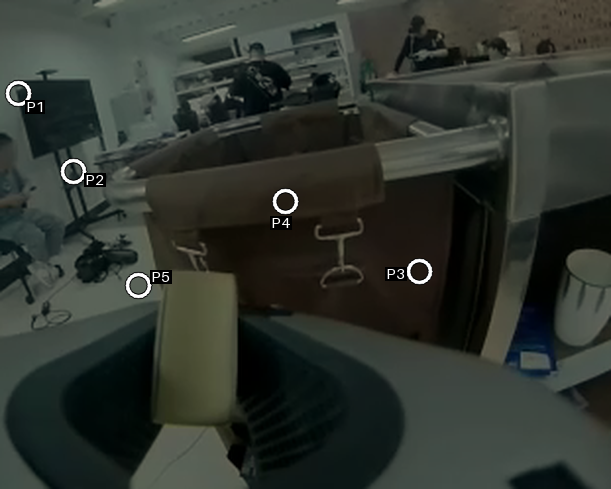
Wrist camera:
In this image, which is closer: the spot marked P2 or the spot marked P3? The spot marked P3
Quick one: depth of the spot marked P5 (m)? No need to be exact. 2.1 m
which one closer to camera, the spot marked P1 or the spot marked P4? The spot marked P4
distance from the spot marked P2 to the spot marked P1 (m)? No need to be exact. 1.1 m
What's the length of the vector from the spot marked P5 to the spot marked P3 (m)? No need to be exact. 2.3 m
